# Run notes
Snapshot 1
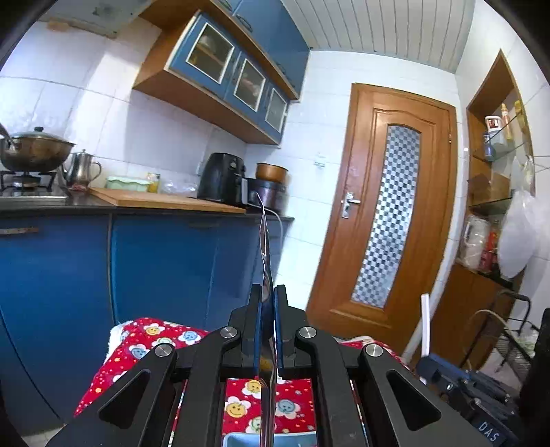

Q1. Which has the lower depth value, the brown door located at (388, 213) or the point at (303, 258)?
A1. the brown door located at (388, 213)

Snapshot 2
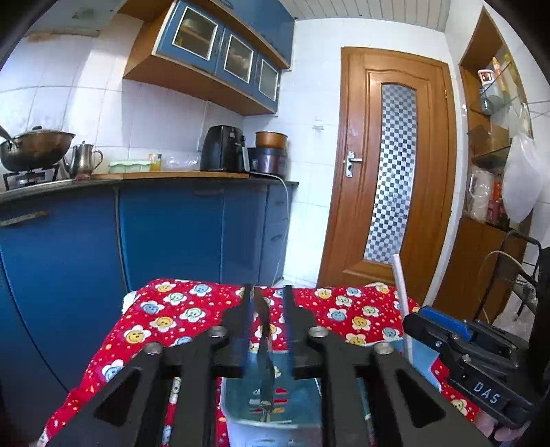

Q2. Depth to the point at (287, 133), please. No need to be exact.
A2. 1.5 meters

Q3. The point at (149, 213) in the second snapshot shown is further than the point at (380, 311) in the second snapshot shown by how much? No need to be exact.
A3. 0.2 meters

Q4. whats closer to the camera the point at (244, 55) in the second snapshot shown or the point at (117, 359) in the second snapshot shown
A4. the point at (117, 359) in the second snapshot shown

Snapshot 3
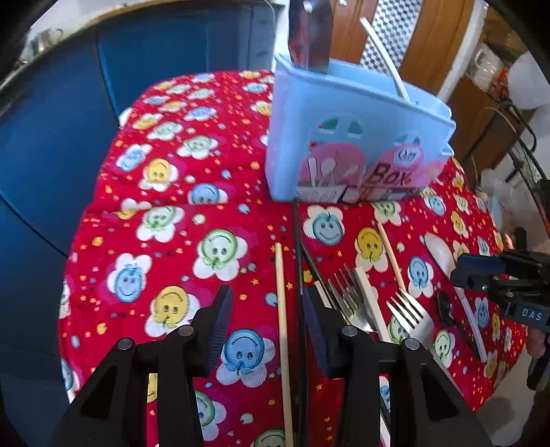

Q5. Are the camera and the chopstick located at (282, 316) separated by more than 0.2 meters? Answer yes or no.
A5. no

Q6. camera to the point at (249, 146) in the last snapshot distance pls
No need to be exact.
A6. 0.2 meters

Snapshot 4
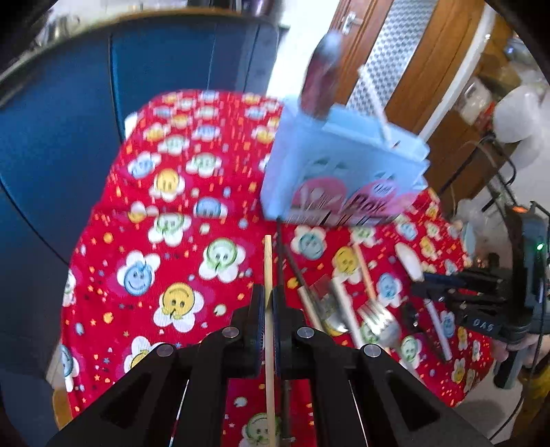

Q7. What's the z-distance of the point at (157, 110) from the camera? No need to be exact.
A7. 0.3 meters

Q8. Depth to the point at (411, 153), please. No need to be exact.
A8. 0.2 meters

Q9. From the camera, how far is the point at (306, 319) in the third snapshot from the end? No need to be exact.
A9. 0.1 meters

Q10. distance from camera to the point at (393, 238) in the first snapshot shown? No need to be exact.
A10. 1.2 meters

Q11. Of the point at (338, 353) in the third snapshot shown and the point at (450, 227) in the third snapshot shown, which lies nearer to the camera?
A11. the point at (338, 353) in the third snapshot shown

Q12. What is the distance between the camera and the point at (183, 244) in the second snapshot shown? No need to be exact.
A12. 0.7 meters

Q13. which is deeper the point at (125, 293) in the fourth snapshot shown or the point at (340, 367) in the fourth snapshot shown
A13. the point at (125, 293) in the fourth snapshot shown

